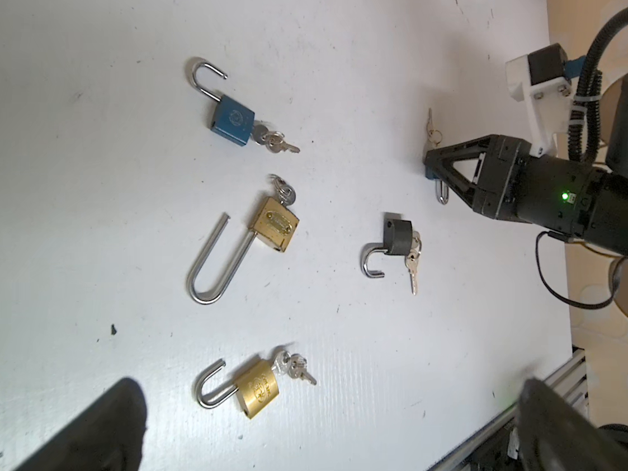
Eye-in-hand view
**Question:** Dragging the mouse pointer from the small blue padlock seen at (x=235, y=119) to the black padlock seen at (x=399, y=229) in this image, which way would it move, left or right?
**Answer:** right

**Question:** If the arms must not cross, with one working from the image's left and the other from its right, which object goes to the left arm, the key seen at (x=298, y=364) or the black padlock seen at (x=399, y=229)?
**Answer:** the key

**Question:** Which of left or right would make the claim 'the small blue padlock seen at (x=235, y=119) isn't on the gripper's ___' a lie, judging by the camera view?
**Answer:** left

